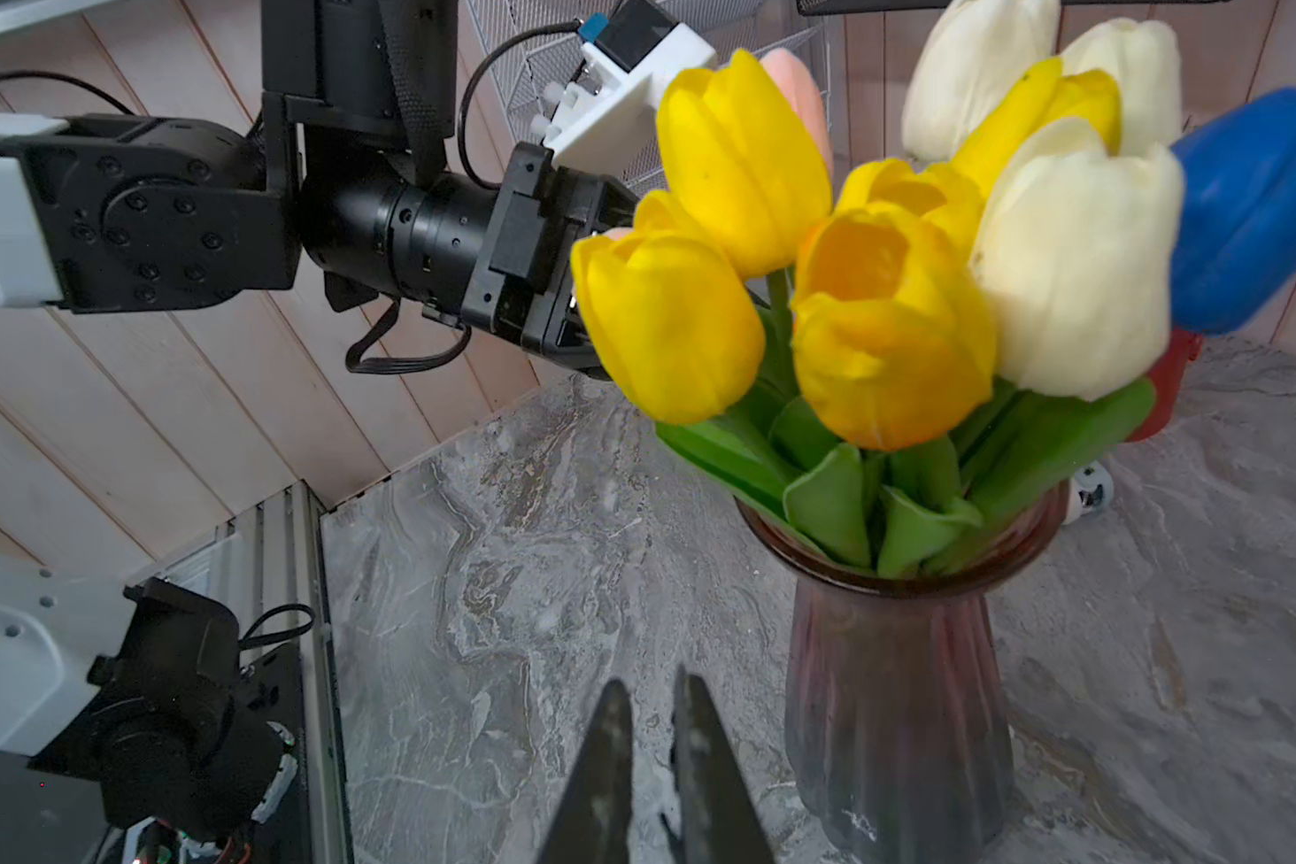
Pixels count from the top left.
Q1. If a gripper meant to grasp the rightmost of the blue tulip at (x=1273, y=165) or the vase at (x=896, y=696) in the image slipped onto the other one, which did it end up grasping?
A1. The vase.

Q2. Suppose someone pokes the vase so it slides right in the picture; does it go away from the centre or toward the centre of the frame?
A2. Away from the centre.

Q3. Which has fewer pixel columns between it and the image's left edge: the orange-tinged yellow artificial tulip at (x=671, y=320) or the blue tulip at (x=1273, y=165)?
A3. The orange-tinged yellow artificial tulip.

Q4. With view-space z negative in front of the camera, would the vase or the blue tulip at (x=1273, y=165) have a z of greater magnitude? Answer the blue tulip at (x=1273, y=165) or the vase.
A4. The vase.

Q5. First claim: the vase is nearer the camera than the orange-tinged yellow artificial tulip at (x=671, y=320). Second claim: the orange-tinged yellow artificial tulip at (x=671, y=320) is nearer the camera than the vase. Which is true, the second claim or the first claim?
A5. The second claim.

